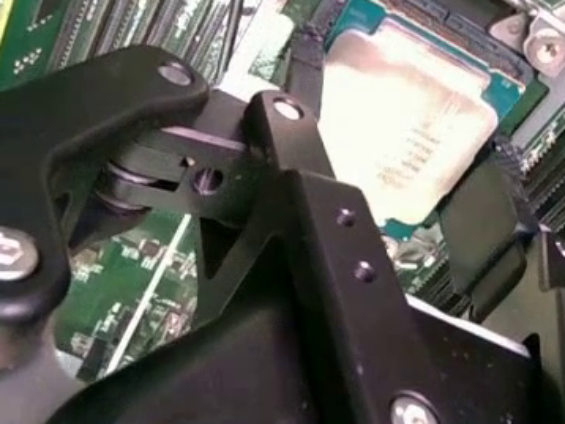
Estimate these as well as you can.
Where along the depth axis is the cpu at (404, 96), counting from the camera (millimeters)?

About 137 mm

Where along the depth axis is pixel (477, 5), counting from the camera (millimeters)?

About 136 mm

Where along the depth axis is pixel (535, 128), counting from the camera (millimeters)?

About 152 mm

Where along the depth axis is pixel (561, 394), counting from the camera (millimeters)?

About 78 mm

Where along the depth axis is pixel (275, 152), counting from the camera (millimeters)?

About 97 mm

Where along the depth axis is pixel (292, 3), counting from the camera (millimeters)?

About 142 mm

